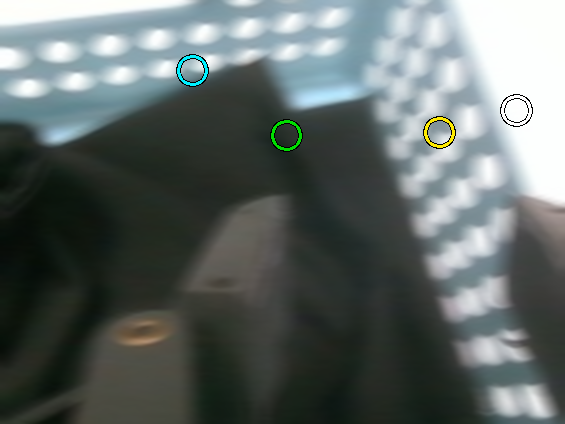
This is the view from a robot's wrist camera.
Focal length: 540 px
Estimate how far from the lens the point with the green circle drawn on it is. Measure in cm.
20.0cm.
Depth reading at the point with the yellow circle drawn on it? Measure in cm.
15.9cm.
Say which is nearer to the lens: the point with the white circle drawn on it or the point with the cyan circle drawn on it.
The point with the cyan circle drawn on it.
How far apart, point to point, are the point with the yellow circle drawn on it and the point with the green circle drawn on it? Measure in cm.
6.2cm.
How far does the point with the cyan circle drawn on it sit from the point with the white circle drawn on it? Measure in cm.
14.0cm.
